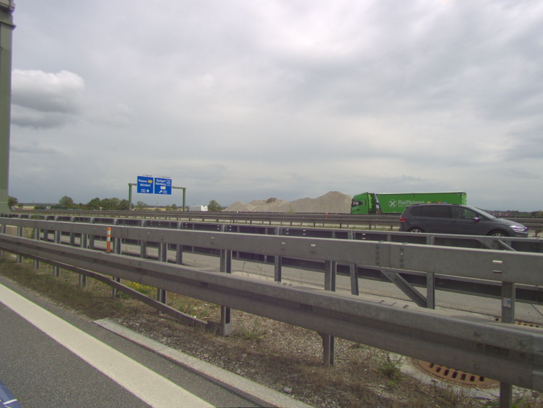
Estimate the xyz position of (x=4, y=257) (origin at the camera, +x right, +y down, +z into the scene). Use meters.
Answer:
(-7.85, 1.53, 9.50)

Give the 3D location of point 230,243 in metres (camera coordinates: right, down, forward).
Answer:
(-1.73, 1.61, 14.27)

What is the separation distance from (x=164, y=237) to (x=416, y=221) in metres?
11.7

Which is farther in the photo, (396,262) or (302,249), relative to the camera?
(302,249)

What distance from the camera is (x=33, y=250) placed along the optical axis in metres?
6.82

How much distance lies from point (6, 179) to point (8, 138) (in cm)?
158

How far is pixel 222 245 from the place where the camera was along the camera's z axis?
1340 cm

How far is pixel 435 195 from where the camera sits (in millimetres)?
40372

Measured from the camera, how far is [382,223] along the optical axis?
1529 centimetres

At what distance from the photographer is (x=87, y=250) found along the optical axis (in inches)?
425

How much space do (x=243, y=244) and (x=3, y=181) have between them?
32.2 ft

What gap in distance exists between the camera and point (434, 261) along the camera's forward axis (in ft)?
30.8

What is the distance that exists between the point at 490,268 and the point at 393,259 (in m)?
2.26

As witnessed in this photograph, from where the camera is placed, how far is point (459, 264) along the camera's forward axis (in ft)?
29.4

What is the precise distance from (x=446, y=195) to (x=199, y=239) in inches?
1312

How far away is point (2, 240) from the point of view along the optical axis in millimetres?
8465

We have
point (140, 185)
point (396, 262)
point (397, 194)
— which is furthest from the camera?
point (140, 185)

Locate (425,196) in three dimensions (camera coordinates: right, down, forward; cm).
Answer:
(1795, -82, 4095)

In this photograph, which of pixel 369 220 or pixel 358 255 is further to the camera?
pixel 369 220

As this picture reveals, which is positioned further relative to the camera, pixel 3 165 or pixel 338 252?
pixel 3 165

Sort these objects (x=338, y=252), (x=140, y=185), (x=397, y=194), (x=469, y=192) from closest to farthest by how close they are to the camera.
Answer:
1. (x=338, y=252)
2. (x=469, y=192)
3. (x=397, y=194)
4. (x=140, y=185)

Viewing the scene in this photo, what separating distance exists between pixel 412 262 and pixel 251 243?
640 cm

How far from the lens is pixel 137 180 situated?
77.5 metres
